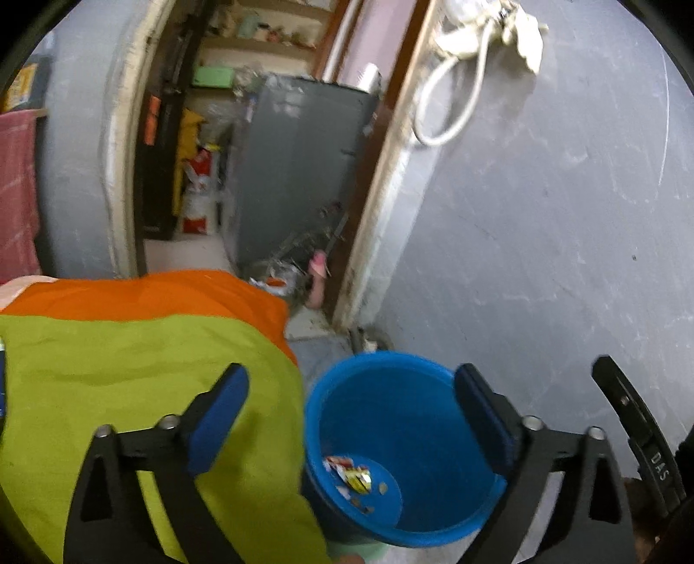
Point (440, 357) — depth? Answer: 28.1 inches.
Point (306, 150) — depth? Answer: 34.7 inches.
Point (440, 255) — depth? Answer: 27.8 inches.
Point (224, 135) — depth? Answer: 45.9 inches.
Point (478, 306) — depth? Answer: 23.8 inches.
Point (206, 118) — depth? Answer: 42.4 inches.
